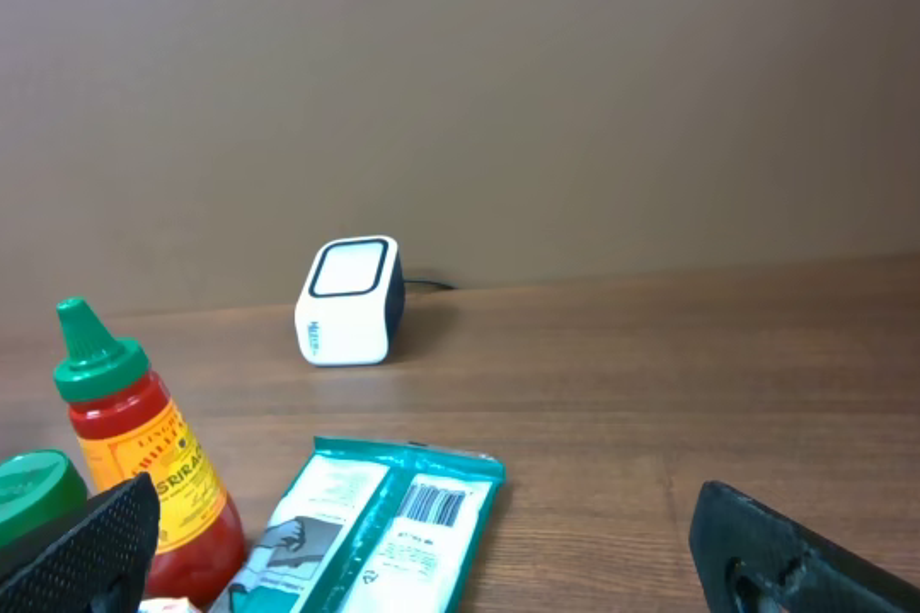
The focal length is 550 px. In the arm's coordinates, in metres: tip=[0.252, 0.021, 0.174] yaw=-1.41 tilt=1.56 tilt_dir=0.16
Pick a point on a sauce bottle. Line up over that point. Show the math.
Sauce bottle: pixel (142, 452)
Going straight down, the gripper lands: below the picture
Offset right in the picture ≈ -0.152 m
Offset up in the picture ≈ 0.139 m
Picture right, in the arm's axes = (cos(yaw), sin(yaw)) = (cos(-1.41), sin(-1.41)) = (0.160, -0.987)
Picture up, in the arm's axes = (-sin(yaw), cos(yaw)) = (0.987, 0.160)
Move = offset right × picture right + offset up × picture up = -0.152 × (0.160, -0.987) + 0.139 × (0.987, 0.160) = (0.113, 0.172) m
Goal = tip + move = (0.252, 0.021) + (0.113, 0.172) = (0.365, 0.193) m
Length of the move = √(0.113² + 0.172²) = 0.206 m
Already lined up (within 0.02 m)? 0.206 ≥ 0.02, so no
